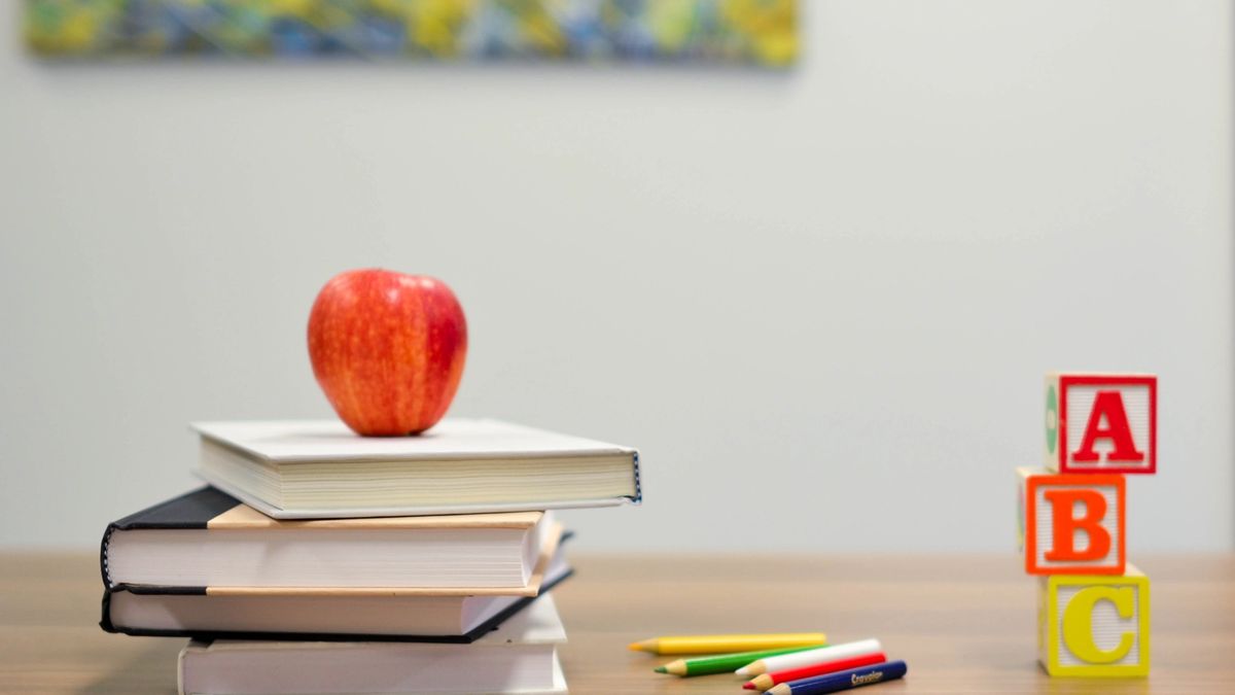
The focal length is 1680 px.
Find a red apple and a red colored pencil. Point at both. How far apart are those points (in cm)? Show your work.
Red apple: at (387, 349), depth ≈ 84.2 cm
Red colored pencil: at (813, 670), depth ≈ 73.7 cm
Difference across the image ≈ 24.6 cm
Depth difference = 84.2 − 73.7 = 10.5 cm
Total distance = √(difference across the image² + depth difference²) = √(24.6² + 10.5²) = 26.7 cm
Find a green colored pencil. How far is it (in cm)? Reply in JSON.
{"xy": [724, 662], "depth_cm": 75.4}
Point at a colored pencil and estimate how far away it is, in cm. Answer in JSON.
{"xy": [727, 641], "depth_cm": 78.6}
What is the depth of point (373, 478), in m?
0.725
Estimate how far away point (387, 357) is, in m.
0.842
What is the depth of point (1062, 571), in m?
0.770
